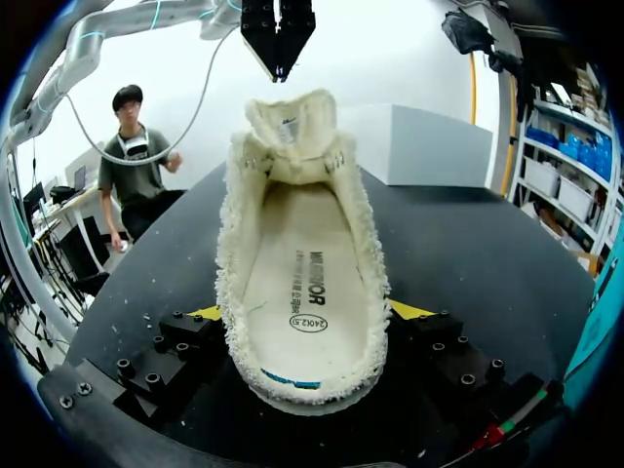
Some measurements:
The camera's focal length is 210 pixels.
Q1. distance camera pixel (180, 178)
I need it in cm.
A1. around 137.7 cm

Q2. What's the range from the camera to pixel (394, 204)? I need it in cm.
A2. around 26.7 cm

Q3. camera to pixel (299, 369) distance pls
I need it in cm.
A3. around 6.8 cm

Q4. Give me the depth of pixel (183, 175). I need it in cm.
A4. around 136.8 cm

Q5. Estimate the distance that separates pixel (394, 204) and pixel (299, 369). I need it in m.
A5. around 0.248 m

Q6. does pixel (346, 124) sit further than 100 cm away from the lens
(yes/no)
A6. no

